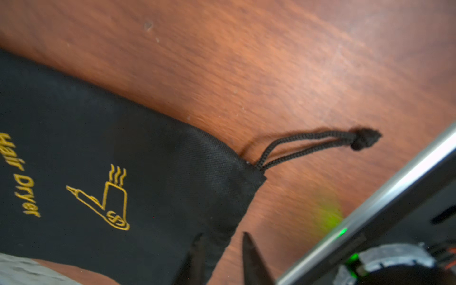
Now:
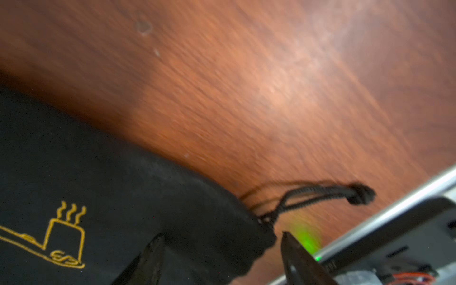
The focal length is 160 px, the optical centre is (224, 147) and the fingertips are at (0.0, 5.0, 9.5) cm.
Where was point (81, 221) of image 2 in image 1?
[124, 183]
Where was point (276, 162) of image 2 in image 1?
[264, 115]
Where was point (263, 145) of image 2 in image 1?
[248, 99]
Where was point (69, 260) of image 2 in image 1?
[119, 220]
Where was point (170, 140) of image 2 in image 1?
[175, 107]
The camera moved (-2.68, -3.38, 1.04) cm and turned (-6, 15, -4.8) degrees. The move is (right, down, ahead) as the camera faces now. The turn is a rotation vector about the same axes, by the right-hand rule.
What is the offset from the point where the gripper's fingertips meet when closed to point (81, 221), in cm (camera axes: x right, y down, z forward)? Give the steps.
Same point in image 1: (124, 183)
Lens distortion: small
With the camera's turn undone = (124, 183) rotated by (6, -15, 4.8) degrees = (52, 160)
Shift in y = 160 - 221 = -61 px
Pixels from centre = 160 - 147 = 13 px
Depth = (focal length * move down - pixels from centre * move ahead) / shift = (160 * (-3.38) - 13 * 1.04) / (-61) = (-540.8 - 13.52) / (-61) = -554.32 / (-61) = 9.1 cm
Right of the camera: about -8.1 cm
Down from the camera: about 4.0 cm
From the fingertips = (right, down, depth) - fingertips = (-8.1, 4.0, 9.1) - (0.0, 5.0, 9.5) = (-8.1, -1.0, -0.4) cm
Between the fingers? no
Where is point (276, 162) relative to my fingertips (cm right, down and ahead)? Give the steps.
Same point in image 1: (264, 115)
Lens distortion: small
With the camera's turn undone = (264, 115) rotated by (6, -15, 4.8) degrees = (225, 100)
Shift in y = 100 - 162 = -62 px
Pixels from centre = 100 - 147 = -47 px
Depth = (focal length * move down - pixels from centre * move ahead) / shift = (160 * (-3.38) - (-47) * 1.04) / (-62) = (-540.8 - (-48.88)) / (-62) = -491.92 / (-62) = 7.9 cm
Right of the camera = (x - centre x) * depth / focal length = (276 - 224) * 7.9 / 160 = 2.6 cm
Down from the camera = (y - centre y) * depth / focal length = (162 - 147) * 7.9 / 160 = 0.7 cm
From the fingertips = (right, down, depth) - fingertips = (2.6, 0.7, 7.9) - (0.0, 5.0, 9.5) = (2.6, -4.3, -1.6) cm
Between the fingers? no
